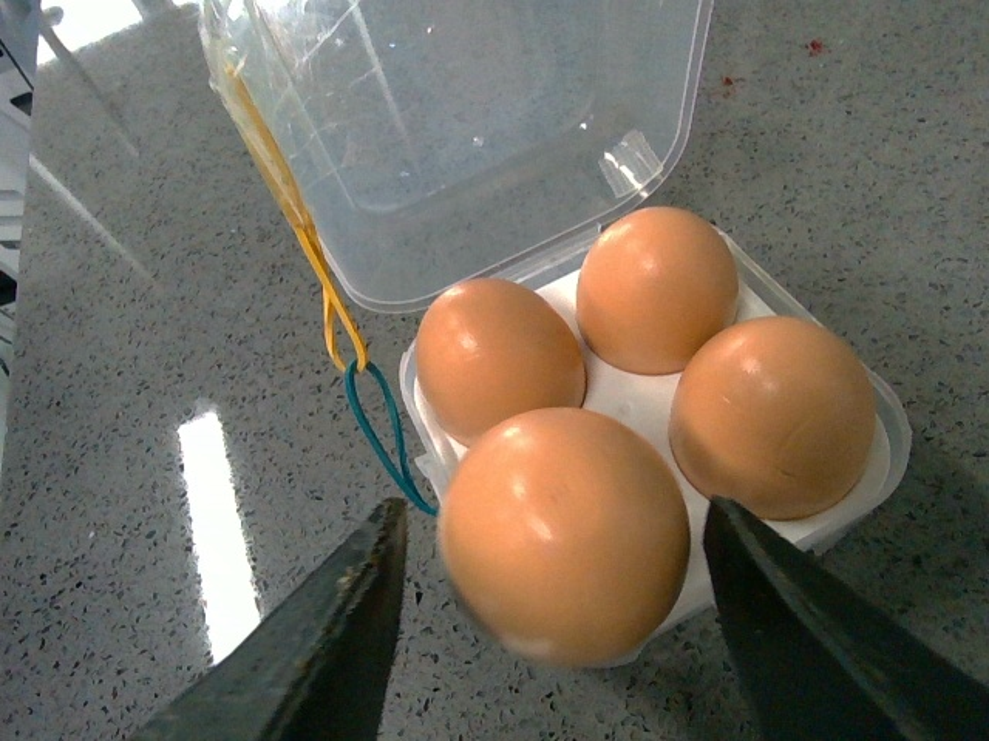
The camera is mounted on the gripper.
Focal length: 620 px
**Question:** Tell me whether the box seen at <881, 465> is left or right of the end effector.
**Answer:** right

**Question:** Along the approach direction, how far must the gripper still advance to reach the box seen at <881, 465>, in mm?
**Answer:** 25 millimetres ahead.

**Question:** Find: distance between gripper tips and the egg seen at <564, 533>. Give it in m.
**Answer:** Roughly 0.012 metres.

